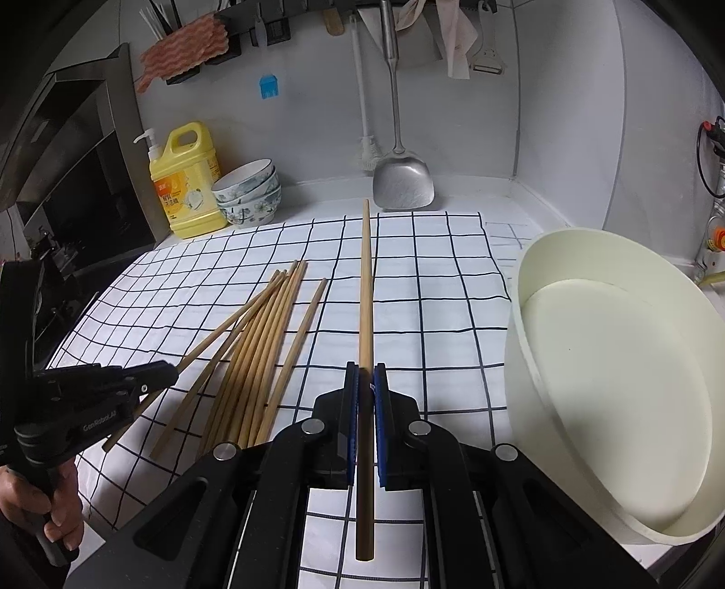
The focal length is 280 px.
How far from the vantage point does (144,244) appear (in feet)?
1.554

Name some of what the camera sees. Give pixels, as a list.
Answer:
- big cream basin (611,394)

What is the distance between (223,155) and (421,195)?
1.239 feet

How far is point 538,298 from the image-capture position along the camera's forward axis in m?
0.215

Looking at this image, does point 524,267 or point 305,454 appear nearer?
point 305,454

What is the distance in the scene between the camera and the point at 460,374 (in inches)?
7.84

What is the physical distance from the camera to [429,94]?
0.348 metres

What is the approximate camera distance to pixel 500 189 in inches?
17.38

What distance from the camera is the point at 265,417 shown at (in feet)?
0.610

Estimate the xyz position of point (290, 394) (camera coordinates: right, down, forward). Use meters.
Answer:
(-0.057, 0.066, 0.202)

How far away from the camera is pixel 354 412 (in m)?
0.088

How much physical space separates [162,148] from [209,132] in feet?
0.327

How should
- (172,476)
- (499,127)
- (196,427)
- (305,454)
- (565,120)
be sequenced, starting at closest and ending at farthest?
1. (305,454)
2. (172,476)
3. (196,427)
4. (565,120)
5. (499,127)

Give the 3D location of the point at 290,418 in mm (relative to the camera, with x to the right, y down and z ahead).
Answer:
(-54, 80, 187)

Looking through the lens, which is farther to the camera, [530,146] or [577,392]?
[530,146]

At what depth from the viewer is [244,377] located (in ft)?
0.703

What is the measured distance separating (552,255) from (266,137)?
0.478m

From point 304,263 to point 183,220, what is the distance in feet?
1.028
